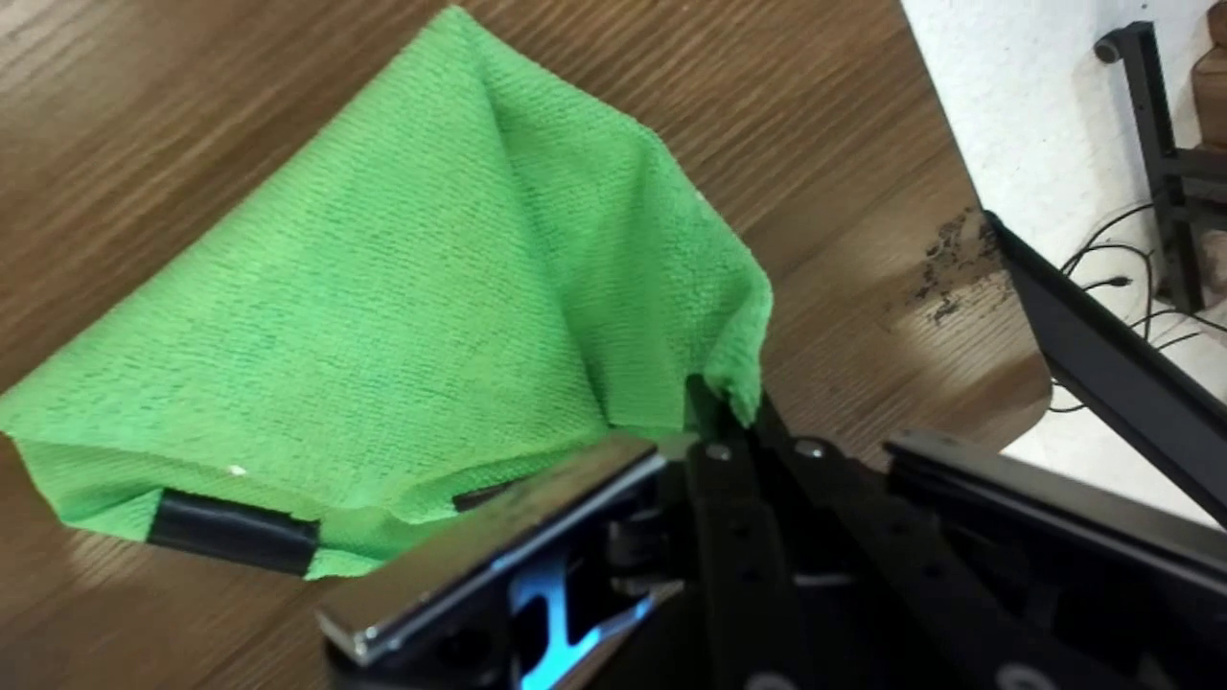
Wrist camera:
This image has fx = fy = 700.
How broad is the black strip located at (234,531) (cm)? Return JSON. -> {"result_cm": 2.0}
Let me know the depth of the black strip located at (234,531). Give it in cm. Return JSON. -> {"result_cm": 22.7}
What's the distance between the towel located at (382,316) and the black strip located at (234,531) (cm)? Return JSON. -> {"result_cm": 8.8}
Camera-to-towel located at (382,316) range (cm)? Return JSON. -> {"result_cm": 21.1}
